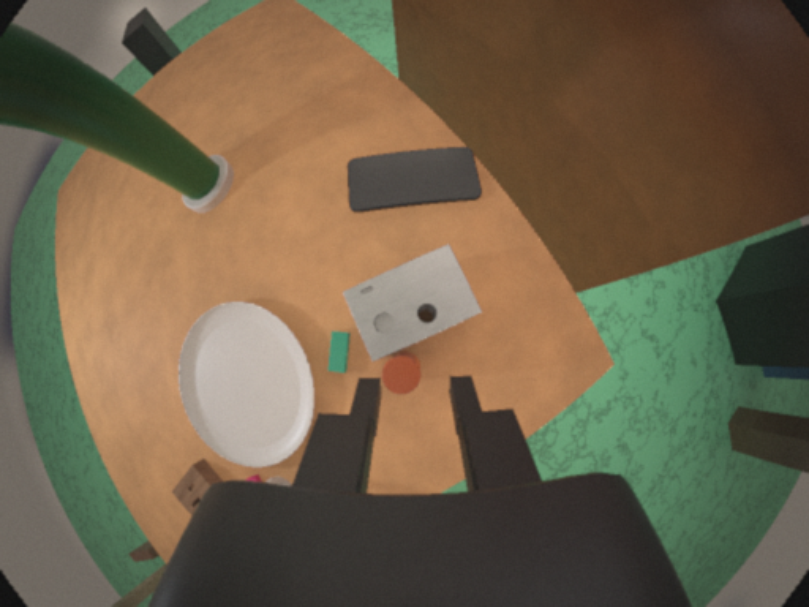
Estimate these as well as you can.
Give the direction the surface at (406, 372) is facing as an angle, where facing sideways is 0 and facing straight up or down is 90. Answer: 89°.
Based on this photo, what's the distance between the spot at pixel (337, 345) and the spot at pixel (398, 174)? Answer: 21.3 centimetres.
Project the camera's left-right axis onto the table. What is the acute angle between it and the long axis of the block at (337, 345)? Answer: 84°.
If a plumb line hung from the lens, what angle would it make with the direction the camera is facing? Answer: 7°.
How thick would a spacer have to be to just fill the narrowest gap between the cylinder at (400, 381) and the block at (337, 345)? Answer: 4.8 centimetres.
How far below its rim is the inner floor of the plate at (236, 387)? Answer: 1.4 centimetres.
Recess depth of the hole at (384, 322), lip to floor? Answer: 0.8 centimetres.
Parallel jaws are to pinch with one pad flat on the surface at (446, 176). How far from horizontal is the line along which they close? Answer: 90°.
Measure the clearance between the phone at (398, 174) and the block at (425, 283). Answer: 7.2 centimetres.
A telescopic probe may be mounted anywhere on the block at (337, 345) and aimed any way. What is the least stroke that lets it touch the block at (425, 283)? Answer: 2.2 centimetres.
